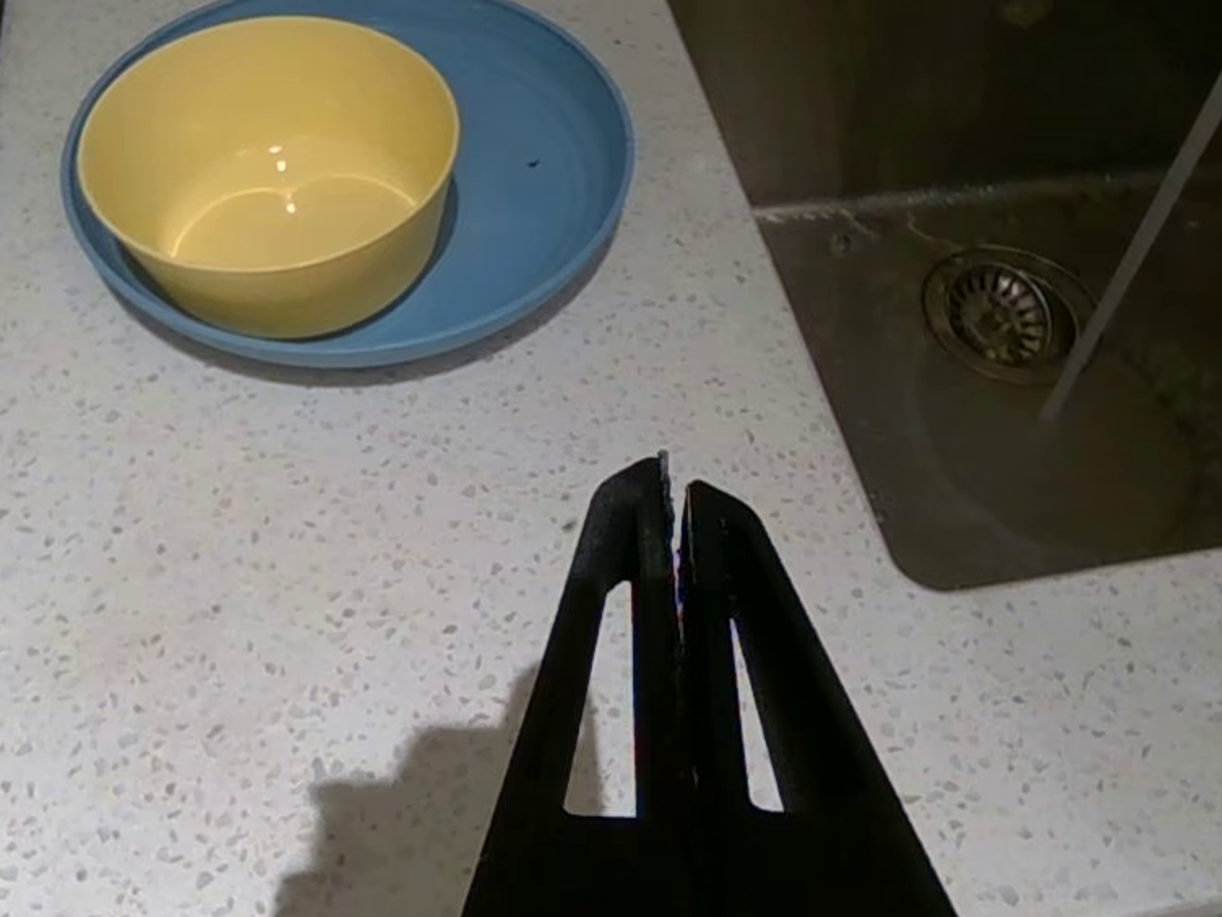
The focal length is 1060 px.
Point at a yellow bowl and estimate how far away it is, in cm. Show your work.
Pixel: (268, 145)
Edges: (83, 131), (442, 209)
Apparent size = √((442 − 83)² + (209 − 131)²) = 367 px
Real size ≈ 12.1 cm
Depth = focal length × real size / apparent size = 1060 × 12.1 / 367 = 34.9 cm
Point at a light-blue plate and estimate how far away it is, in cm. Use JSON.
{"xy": [541, 172], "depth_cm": 38.1}
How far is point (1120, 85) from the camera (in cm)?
66.3
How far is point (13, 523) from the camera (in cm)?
31.0
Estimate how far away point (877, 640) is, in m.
0.301
